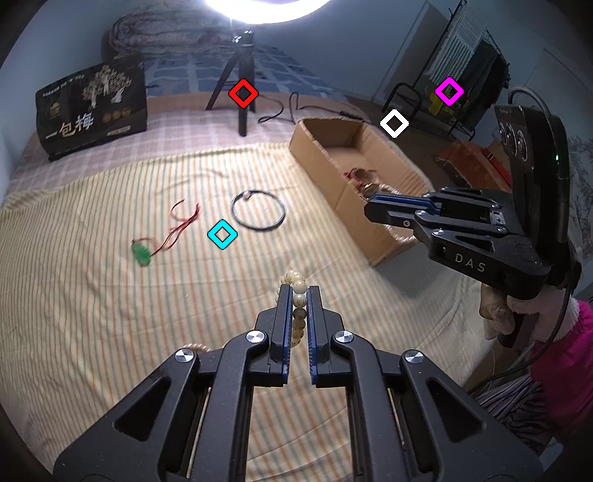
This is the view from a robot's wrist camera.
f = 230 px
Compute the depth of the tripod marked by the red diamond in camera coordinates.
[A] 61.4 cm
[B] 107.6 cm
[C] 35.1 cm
[C] 35.1 cm
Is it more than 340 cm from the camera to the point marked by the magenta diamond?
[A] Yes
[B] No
[B] No
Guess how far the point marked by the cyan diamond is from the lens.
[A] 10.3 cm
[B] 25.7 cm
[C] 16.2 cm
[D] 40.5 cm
[B] 25.7 cm
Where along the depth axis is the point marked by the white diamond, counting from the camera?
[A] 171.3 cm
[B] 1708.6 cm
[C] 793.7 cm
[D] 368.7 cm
[A] 171.3 cm
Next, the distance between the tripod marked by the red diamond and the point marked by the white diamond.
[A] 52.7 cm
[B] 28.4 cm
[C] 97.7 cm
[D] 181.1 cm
[D] 181.1 cm
